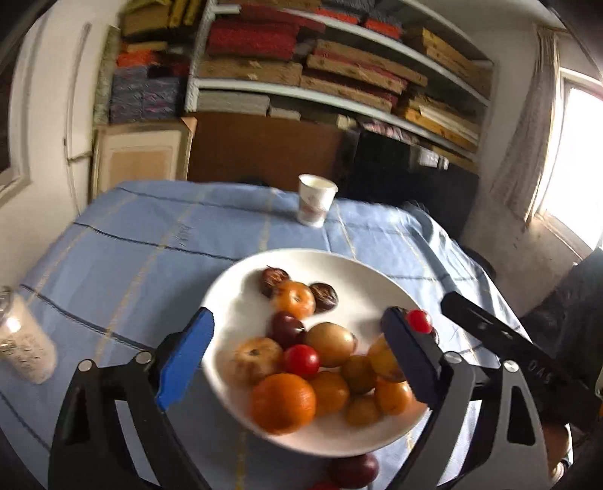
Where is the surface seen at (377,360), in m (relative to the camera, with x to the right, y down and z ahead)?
(0.061, 0.087, 0.158)

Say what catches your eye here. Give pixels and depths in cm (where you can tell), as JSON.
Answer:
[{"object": "blurred red fruit", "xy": [419, 321]}, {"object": "glass jar", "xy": [23, 347]}, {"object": "white bowl", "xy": [226, 294], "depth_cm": 23.5}, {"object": "paper cup", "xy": [316, 205], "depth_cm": 42.9}]

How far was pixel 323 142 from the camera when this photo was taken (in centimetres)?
115.5

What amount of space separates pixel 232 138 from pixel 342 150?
0.60 meters

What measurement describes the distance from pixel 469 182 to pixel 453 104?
2.111 ft

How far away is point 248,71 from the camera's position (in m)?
0.91

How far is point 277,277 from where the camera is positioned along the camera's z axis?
26.9cm

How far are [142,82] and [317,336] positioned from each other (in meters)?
1.58

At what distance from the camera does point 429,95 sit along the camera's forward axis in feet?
3.92

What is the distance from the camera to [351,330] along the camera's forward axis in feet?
0.84

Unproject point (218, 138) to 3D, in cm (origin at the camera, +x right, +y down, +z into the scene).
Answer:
(-42.0, -58.2, 107.6)

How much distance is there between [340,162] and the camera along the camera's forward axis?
1209mm

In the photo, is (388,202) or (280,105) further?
(388,202)

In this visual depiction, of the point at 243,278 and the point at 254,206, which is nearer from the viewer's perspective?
the point at 243,278

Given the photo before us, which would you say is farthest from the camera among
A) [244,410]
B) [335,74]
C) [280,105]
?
[280,105]

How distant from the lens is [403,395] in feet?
0.49

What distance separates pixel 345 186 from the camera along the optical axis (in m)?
1.23

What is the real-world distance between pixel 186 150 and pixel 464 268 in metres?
1.26
